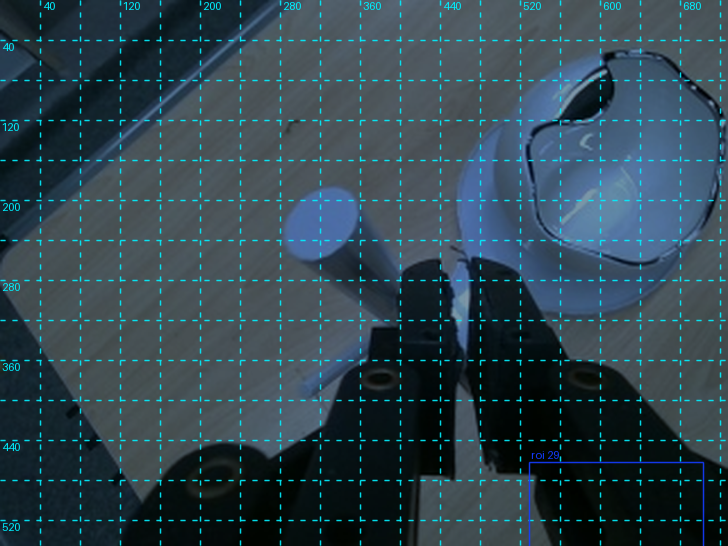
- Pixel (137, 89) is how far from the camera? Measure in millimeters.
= 1212
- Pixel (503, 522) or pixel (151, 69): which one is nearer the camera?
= pixel (503, 522)
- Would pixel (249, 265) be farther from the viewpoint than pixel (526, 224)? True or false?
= true
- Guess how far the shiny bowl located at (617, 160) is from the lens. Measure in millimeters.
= 341
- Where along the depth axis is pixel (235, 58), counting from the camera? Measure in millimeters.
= 454
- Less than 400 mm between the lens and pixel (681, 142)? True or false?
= true
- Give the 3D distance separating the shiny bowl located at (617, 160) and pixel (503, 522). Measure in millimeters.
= 263
